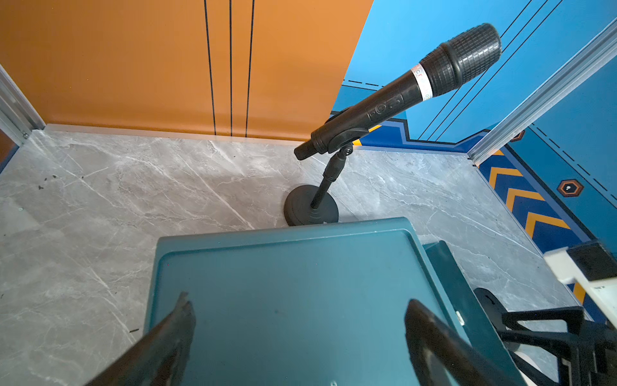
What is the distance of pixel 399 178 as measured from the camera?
583mm

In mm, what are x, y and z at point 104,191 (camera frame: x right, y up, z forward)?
(-336, -4, 367)

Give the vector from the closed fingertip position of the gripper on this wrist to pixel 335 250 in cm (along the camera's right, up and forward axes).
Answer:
(2.8, 0.2, 8.7)

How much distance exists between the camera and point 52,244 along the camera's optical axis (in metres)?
0.31

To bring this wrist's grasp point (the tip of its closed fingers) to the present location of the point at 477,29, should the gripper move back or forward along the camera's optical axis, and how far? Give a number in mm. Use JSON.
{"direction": "forward", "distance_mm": 106}

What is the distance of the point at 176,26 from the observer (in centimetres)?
35.3

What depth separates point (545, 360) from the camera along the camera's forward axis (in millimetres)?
397

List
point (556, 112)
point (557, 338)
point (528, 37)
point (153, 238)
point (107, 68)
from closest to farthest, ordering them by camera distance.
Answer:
1. point (557, 338)
2. point (153, 238)
3. point (107, 68)
4. point (528, 37)
5. point (556, 112)

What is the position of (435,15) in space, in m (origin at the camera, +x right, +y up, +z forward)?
(0.256, 0.312, 0.413)

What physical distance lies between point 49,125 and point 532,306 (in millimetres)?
1045

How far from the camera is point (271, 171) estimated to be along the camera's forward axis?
48.4cm

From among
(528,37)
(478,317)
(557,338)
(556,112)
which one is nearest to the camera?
(557,338)

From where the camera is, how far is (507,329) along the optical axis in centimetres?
34.7

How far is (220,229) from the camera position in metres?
0.38

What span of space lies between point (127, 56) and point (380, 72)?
491mm

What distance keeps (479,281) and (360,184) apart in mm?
313

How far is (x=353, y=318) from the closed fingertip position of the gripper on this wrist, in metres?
0.09

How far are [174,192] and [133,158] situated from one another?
0.11 meters

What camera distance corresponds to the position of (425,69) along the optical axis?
220 mm

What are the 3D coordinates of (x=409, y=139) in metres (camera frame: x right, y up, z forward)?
(0.337, 0.146, 0.675)

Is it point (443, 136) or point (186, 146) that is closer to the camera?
point (186, 146)

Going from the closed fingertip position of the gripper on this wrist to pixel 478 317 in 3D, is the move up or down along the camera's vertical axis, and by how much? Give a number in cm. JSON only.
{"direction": "down", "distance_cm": 10.6}

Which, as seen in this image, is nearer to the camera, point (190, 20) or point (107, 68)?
point (190, 20)

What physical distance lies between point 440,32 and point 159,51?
0.54m

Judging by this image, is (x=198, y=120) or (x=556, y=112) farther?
(x=556, y=112)

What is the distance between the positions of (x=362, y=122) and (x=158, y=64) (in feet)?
1.26

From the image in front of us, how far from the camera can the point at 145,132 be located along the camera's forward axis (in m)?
0.46
